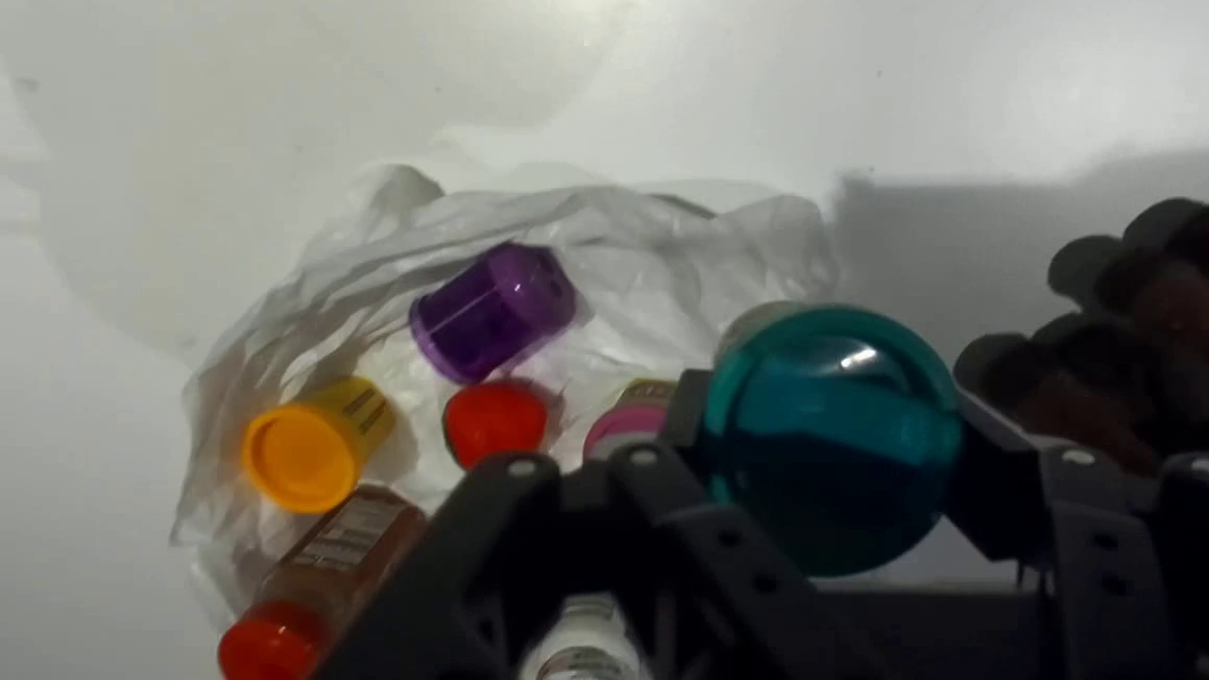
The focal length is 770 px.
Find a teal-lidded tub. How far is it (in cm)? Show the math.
Pixel: (831, 439)
Opposite edges: (730, 345), (938, 519)
Size in pixels = √((938 − 730)² + (519 − 345)²) = 271 px
True size ≈ 5.2 cm
Distance = focal length × true size ÷ size in pixels = 770 × 5.2 ÷ 271 = 14.8 cm
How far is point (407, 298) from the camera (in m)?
0.34
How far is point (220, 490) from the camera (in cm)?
32.8
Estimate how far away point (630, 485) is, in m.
0.12
